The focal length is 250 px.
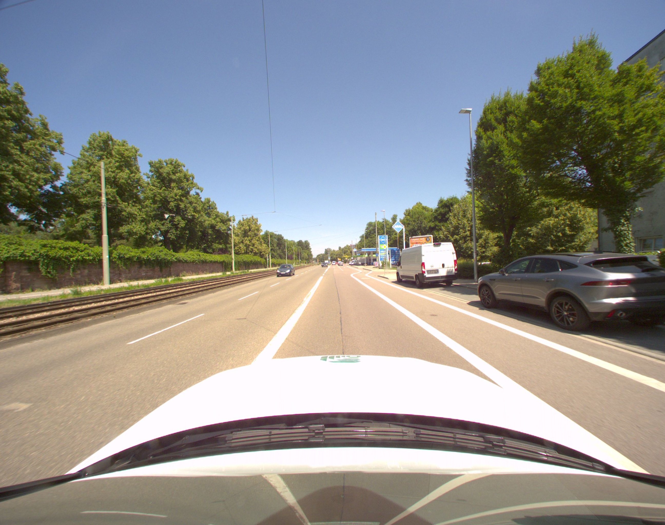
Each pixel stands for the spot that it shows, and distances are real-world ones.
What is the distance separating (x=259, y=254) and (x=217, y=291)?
198 ft

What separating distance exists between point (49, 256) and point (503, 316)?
25.6m

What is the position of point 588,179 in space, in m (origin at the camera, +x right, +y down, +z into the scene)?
(8.92, -2.86, 8.84)

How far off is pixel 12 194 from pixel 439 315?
24791 mm

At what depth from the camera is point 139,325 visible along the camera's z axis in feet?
22.8

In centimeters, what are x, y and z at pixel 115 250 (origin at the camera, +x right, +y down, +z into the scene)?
(-1983, -94, 2227)

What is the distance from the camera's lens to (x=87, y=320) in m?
7.94

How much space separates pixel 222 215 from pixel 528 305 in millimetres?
48289

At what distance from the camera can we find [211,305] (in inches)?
394

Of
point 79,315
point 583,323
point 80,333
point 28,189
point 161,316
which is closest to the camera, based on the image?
point 583,323

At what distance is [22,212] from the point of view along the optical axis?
76.1 ft

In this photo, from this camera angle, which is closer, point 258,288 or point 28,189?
point 258,288

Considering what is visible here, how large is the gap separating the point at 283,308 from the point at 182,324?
288 cm

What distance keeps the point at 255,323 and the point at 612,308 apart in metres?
7.49

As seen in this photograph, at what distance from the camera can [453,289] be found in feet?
40.6

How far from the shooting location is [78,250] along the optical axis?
1869 cm

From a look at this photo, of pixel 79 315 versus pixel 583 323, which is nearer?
pixel 583 323

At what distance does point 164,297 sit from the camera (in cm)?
1366

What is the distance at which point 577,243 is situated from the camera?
24546 millimetres

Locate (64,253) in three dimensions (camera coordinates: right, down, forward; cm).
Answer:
(-1910, -52, 1744)

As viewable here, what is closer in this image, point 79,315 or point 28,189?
point 79,315

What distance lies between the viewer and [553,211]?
25.1 meters

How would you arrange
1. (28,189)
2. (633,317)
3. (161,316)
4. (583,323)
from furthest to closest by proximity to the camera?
(28,189) > (161,316) > (633,317) > (583,323)
